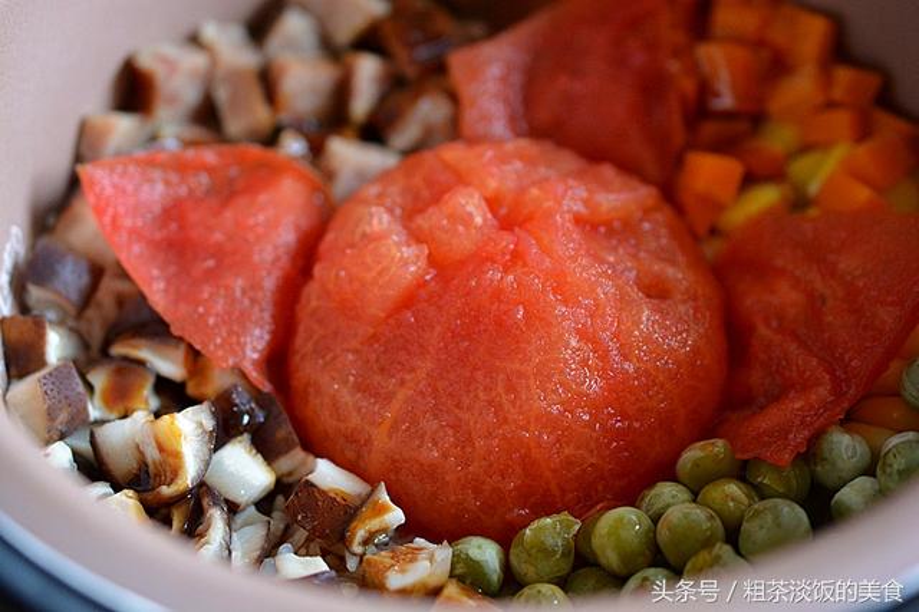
Query: In this image, is the green pea at [544, 549] over 160 mm away from the camera?
Result: yes
Query: Distance of the diced mushroom at [237, 82] from camera < 400 mm?
Result: yes
Query: Depth check: which is nearer the camera, the whole peeled tomato or the diced carrot at [707, 187]?
Result: The whole peeled tomato, by the look of it.
